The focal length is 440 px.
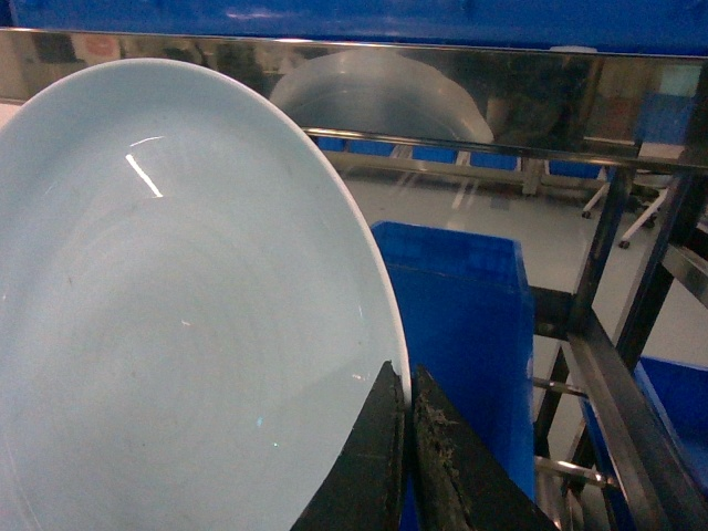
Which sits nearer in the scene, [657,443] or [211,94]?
[211,94]

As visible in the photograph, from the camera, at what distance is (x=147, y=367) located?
137mm

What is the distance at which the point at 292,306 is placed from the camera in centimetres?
11.8

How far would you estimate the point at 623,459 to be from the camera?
0.571 metres

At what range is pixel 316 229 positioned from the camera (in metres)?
0.109

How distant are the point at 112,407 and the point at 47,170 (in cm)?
7.9

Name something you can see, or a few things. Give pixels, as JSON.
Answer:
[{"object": "blue tray", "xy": [470, 332]}]

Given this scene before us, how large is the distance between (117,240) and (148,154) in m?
0.030

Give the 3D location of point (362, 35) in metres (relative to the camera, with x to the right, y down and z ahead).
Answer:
(0.001, -0.124, 0.229)

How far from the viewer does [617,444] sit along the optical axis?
1.971 ft

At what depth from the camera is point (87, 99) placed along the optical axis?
0.130 m

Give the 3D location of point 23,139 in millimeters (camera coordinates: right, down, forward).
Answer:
(-104, -42, 136)

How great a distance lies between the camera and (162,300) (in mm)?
135

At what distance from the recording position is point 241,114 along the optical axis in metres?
0.110

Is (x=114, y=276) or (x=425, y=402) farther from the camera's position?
(x=114, y=276)

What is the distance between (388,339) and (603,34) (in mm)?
197

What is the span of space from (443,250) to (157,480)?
1014 millimetres

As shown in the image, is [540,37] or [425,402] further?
[540,37]
